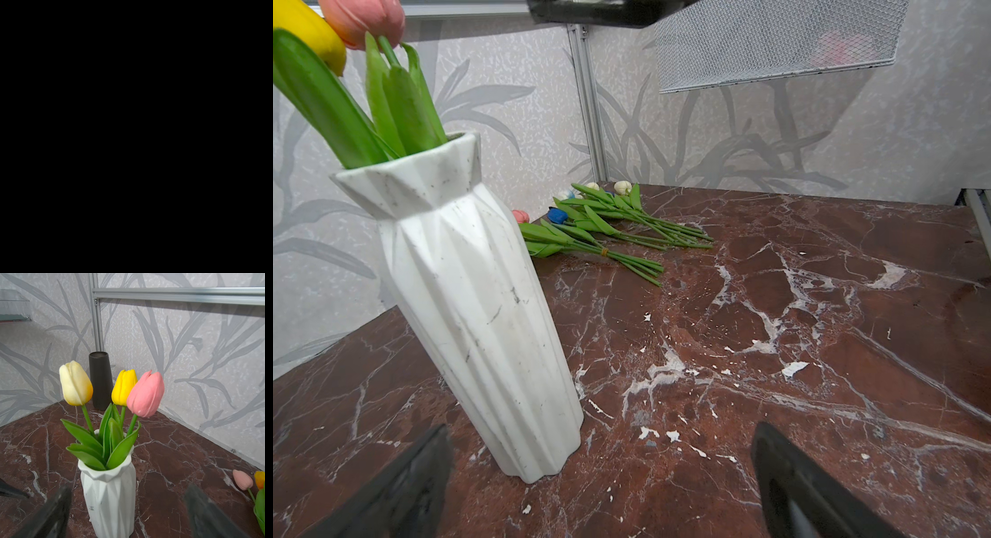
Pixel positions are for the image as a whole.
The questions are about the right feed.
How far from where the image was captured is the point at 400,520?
68 millimetres

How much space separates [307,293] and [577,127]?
2.140 feet

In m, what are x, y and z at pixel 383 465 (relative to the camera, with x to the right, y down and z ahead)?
(-0.234, 0.173, 0.262)

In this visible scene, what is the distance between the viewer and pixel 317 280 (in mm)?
415

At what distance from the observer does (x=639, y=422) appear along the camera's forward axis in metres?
0.277

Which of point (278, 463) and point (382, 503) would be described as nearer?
point (382, 503)

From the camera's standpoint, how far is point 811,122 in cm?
59.9

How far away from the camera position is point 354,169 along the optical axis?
120mm

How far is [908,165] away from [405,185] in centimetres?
72.4

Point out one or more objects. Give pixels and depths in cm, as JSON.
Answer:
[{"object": "loose tulips", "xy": [611, 227], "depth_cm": 60.7}]

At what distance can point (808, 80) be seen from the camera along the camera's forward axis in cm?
57.2

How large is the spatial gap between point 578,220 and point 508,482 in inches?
16.81

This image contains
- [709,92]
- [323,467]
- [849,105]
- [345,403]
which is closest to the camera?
[323,467]

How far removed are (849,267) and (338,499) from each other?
59.7cm

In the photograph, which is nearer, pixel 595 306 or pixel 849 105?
pixel 595 306

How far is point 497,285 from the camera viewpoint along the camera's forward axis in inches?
6.46

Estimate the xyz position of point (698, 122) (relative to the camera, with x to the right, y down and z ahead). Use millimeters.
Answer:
(146, -310, 700)

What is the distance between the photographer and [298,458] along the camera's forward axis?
27.3 cm
